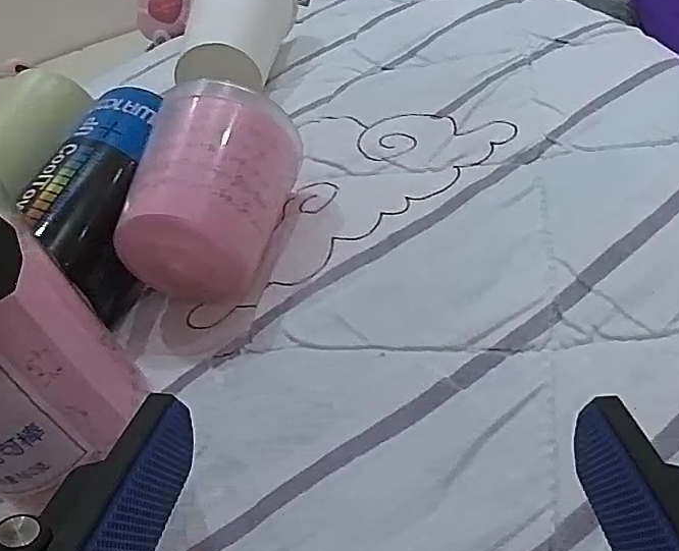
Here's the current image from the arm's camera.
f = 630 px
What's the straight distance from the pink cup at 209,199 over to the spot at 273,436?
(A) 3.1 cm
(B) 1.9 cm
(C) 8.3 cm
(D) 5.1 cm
(C) 8.3 cm
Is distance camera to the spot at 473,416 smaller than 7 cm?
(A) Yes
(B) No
(B) No
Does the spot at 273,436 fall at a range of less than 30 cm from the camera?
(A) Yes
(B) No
(A) Yes
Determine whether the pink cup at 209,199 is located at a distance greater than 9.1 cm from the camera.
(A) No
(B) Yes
(B) Yes
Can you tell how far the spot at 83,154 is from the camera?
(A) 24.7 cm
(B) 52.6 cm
(A) 24.7 cm
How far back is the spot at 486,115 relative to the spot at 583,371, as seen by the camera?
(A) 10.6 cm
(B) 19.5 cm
(A) 10.6 cm
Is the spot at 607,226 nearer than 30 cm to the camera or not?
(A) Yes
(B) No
(A) Yes
